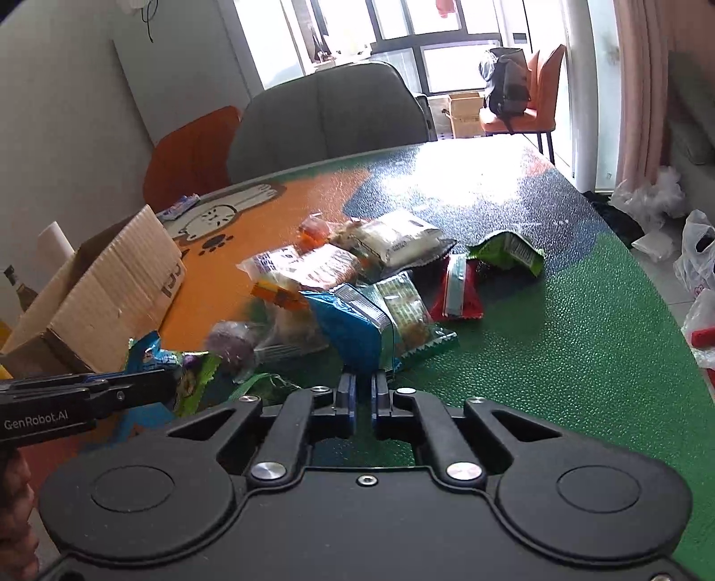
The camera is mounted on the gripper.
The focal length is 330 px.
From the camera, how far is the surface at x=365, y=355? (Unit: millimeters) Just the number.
141

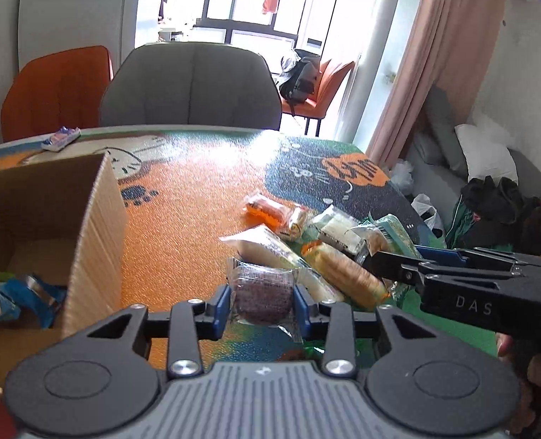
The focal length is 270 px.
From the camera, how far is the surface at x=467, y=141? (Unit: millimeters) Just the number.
1492

